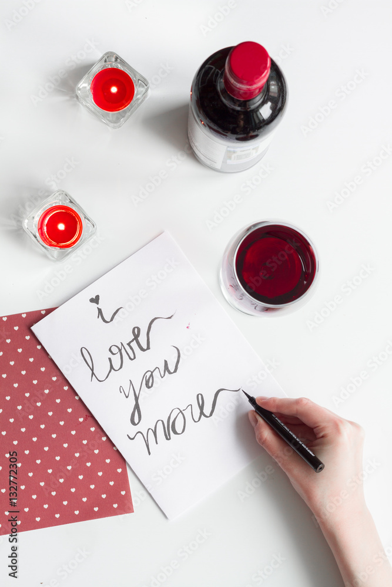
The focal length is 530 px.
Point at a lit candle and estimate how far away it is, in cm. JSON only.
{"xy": [112, 90], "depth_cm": 46.1}
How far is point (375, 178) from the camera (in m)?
0.490
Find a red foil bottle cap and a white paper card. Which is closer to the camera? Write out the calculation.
Red foil bottle cap: at (246, 70), depth ≈ 33.8 cm
White paper card: at (161, 373), depth ≈ 48.1 cm
Depths: 33.8 < 48.1
Closer: red foil bottle cap
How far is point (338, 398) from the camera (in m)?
0.491
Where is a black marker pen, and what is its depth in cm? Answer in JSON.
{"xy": [287, 435], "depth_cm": 45.3}
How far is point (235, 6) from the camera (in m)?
0.472
